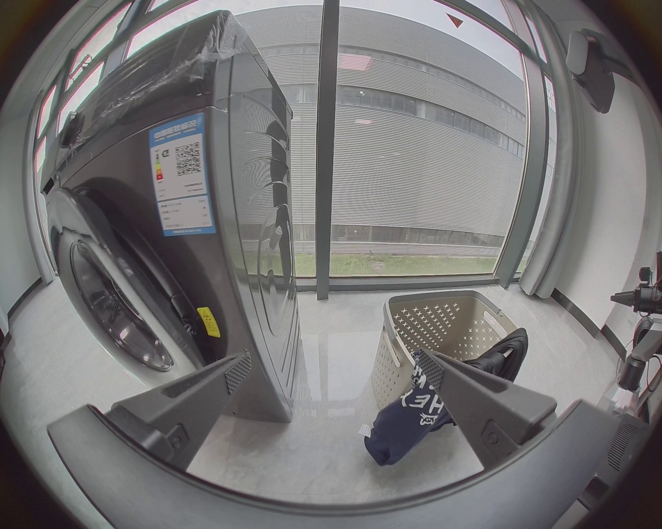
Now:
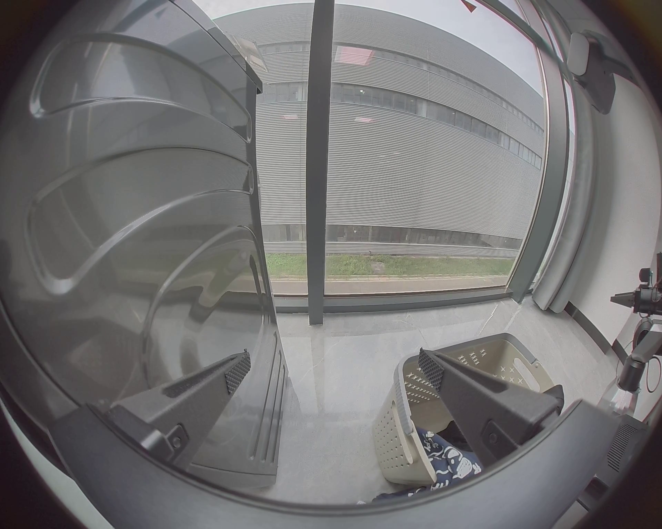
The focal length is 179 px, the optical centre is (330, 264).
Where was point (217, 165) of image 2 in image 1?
[277, 168]
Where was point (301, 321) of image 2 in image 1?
[310, 297]
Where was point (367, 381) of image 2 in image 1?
[366, 341]
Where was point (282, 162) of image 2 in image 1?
[296, 165]
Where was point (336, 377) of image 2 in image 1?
[340, 338]
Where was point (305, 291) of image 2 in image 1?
[313, 274]
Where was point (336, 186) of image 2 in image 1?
[339, 187]
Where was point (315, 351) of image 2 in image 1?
[322, 320]
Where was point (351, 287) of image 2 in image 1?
[352, 270]
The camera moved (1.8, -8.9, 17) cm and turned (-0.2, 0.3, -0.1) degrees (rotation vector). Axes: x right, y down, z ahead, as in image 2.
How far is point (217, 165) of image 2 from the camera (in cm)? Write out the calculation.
Match in image 1: (277, 168)
Lens distortion: too large to triangulate
Depth by eye ≈ 16.7 cm
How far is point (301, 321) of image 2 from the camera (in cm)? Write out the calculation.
Match in image 1: (310, 297)
Lens distortion: small
With the camera's turn undone = (310, 297) rotated by (0.2, -0.3, 0.1) degrees = (309, 296)
Shift in y = 296 - 321 = -25 px
Pixels from centre = 296 - 264 = 32 px
Depth = (focal length × move down - pixels from centre × move ahead) / shift = (179 × (-8.9) - 32 × 17) / (-25) = (-1593.1 - 544) / (-25) = -2137.1 / (-25) = 85.5 cm
